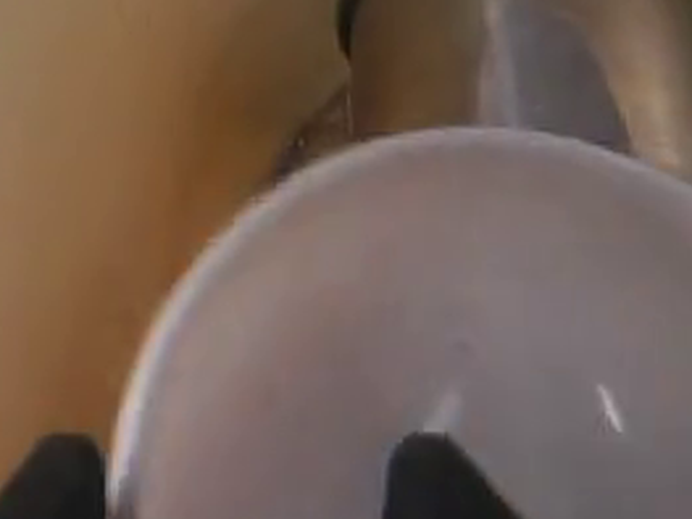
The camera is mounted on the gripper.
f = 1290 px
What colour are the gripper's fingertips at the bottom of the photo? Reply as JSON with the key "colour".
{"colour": "black"}

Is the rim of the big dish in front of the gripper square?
No, it's curved.

Of the spot @ 538,35 and point 340,56, which one is farther from the camera? Use a full sentence.
Between point 340,56 and the spot @ 538,35, the greater distance from the camera belongs to point 340,56.

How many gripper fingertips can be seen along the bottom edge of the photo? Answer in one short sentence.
Two gripper fingertips can be seen.

